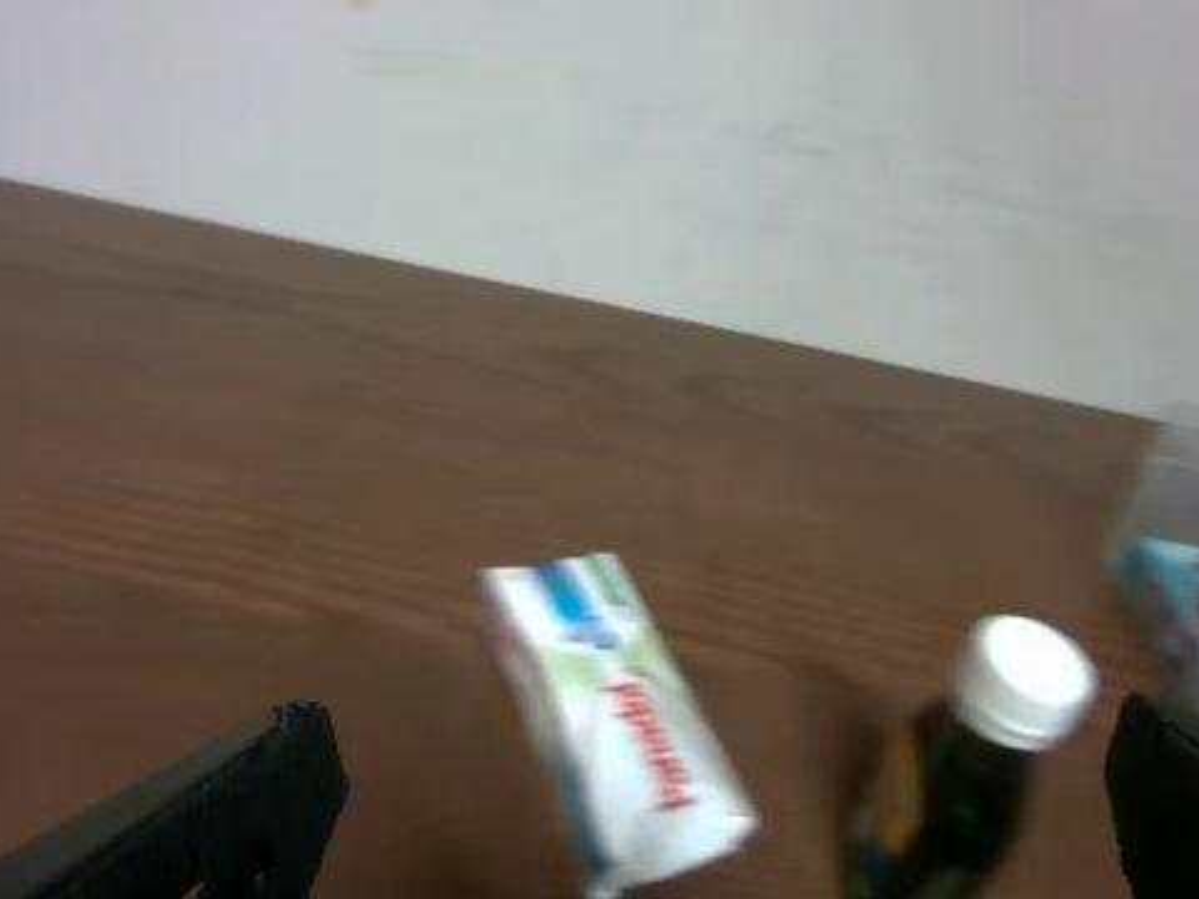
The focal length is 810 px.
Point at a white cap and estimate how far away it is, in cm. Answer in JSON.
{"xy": [1025, 673], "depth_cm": 21.0}
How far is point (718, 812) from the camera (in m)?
0.25
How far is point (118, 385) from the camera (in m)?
0.40
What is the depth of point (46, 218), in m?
0.53
